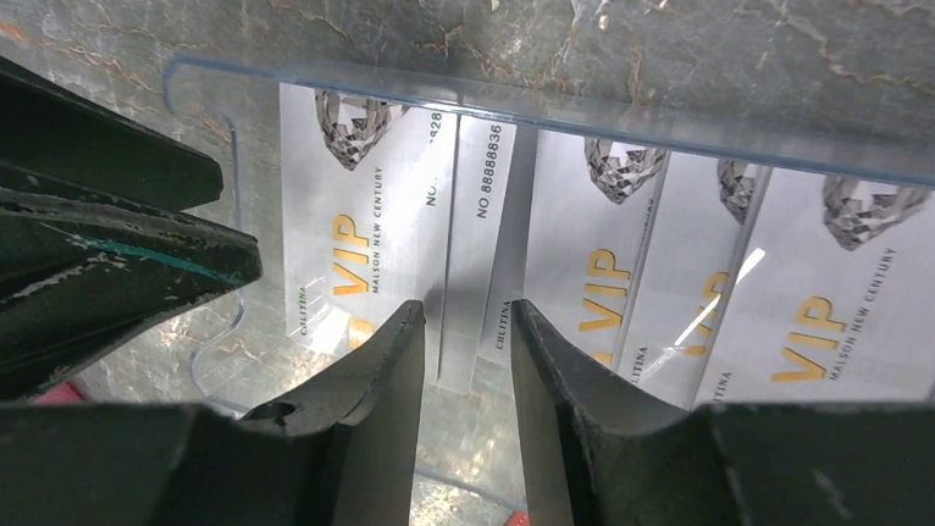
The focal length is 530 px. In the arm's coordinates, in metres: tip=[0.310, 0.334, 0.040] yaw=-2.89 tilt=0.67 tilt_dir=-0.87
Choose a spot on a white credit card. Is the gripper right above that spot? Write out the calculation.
White credit card: at (850, 305)
Spot straight below the gripper: (477, 299)
Offset right in the image ≈ 0.097 m
Offset up in the image ≈ 0.007 m
Image right, in the arm's axes = (cos(yaw), sin(yaw)) = (cos(-2.89), sin(-2.89)) = (-0.969, -0.249)
Image up, in the arm's axes = (-sin(yaw), cos(yaw)) = (0.249, -0.969)
Move = offset right × image right + offset up × image up = 0.097 × (-0.969, -0.249) + 0.007 × (0.249, -0.969) = (-0.092, -0.031) m
Target = tip + move = (0.310, 0.334) + (-0.092, -0.031) = (0.218, 0.303) m
Length of the move = √((-0.092)² + (-0.031)²) = 0.097 m
Lined up (within 0.02 m)? 0.097 ≥ 0.02, so no
